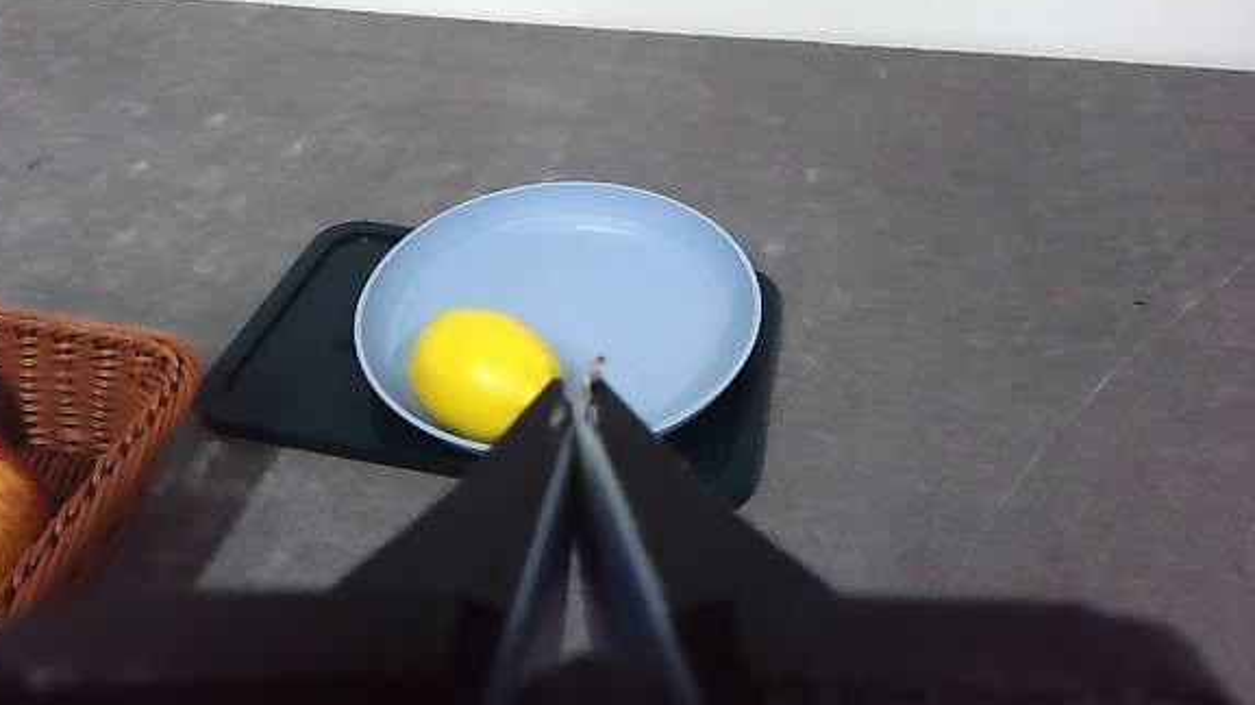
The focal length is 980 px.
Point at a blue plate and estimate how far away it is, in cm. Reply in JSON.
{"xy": [614, 270], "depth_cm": 52.3}
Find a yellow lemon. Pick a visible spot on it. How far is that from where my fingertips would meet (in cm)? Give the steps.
Where the fingertips would meet: pixel (584, 449), depth ≈ 12.3 cm
Yellow lemon: pixel (479, 364), depth ≈ 41.2 cm
Ahead = object depth - fingertip depth = 41.2 - 12.3 = 28.9 cm
Right of the fingertips ≈ -4.2 cm
Down from the fingertips ≈ 3.4 cm
Straight-line distance = sqrt(ahead^2 + right^2 + down^2) = sqrt(28.9^2 + (-4.2)^2 + 3.4^2) = 29.4 cm
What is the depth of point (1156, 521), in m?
0.400
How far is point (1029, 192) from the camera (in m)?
0.591
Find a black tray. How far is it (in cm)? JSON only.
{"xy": [286, 386], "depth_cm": 47.6}
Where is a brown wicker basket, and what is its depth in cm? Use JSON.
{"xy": [88, 397], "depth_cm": 43.6}
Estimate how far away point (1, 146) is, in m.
0.685
